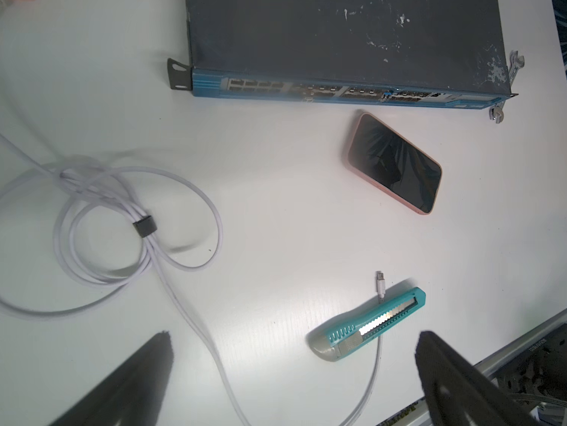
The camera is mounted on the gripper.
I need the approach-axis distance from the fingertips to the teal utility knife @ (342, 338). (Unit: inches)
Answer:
roughly 4.8 in
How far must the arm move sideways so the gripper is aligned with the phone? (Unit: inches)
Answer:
4.5 in right
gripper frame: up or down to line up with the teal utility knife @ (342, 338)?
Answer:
down
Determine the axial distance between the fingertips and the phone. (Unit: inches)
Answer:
roughly 9.7 in
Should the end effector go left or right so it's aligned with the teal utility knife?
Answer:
right
